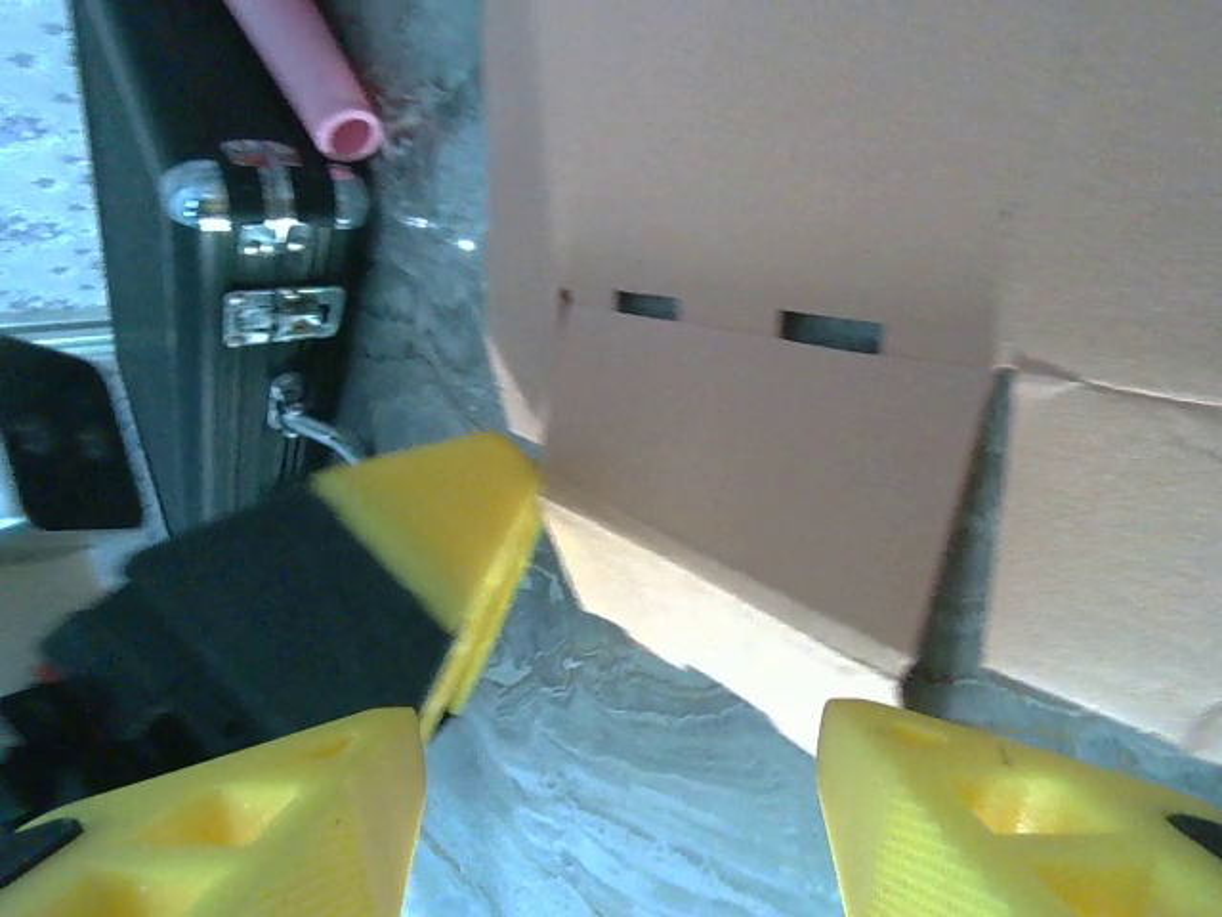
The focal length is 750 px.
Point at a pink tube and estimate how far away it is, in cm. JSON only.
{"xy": [291, 37], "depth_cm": 24.6}
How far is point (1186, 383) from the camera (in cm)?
8.7
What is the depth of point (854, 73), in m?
0.113
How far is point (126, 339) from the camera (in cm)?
41.5
